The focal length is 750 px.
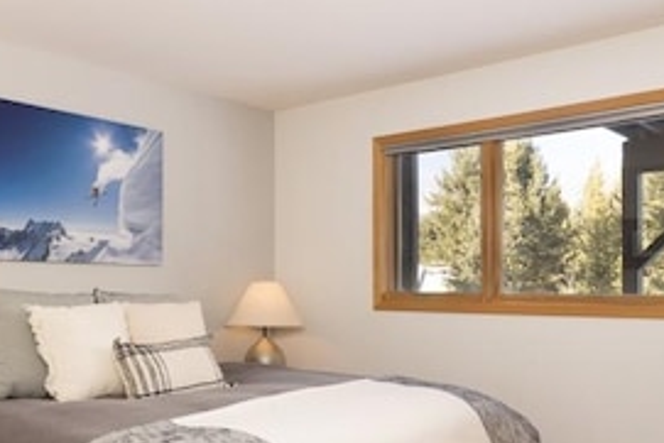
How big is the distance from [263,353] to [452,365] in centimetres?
111

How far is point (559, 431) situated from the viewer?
12.4 ft

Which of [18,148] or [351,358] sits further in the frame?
[351,358]

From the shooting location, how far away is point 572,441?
3.73 metres

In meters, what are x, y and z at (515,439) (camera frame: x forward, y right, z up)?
(3.02, 0.74, -0.89)

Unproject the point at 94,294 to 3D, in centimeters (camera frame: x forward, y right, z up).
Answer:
(357, -117, -37)

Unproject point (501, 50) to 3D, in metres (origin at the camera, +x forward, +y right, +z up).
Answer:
(3.91, 0.84, 0.85)

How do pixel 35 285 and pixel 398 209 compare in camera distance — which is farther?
pixel 398 209

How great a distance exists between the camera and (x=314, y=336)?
189 inches

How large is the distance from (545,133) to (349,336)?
1661 millimetres

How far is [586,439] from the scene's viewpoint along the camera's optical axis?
3.68 m

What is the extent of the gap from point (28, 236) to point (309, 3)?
69.8 inches

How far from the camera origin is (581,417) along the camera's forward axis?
146 inches

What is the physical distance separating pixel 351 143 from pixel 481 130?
89 cm

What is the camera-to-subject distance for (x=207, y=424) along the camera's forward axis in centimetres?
230

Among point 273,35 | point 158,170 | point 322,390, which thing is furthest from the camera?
point 158,170

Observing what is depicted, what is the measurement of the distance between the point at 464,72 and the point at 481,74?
105 millimetres

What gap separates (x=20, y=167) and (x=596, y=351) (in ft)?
9.72

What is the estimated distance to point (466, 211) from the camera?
4347 millimetres

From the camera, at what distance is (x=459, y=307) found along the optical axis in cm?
421

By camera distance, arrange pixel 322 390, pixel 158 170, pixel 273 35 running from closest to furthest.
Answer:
1. pixel 322 390
2. pixel 273 35
3. pixel 158 170

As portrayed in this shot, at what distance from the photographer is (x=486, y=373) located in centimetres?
406

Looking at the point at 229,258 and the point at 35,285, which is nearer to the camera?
the point at 35,285
